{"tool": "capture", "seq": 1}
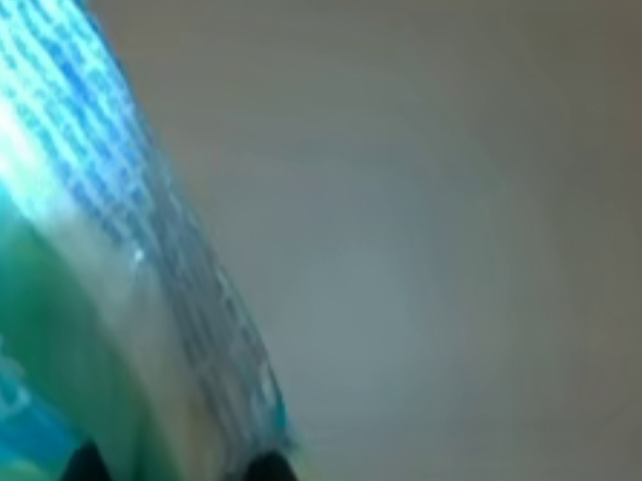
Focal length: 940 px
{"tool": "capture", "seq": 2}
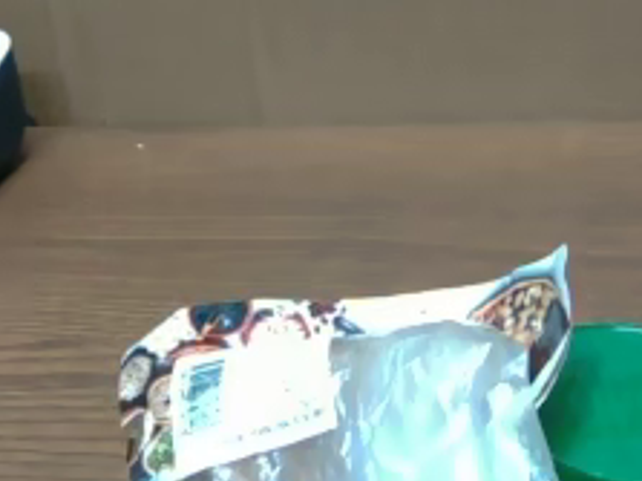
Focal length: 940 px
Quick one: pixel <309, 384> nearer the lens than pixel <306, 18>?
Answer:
Yes.
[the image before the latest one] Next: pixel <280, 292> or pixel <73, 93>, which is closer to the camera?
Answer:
pixel <73, 93>
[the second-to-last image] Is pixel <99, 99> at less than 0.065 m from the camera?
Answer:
No.
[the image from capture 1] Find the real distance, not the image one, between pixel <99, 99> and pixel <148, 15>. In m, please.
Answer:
0.310
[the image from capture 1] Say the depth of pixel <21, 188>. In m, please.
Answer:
0.081
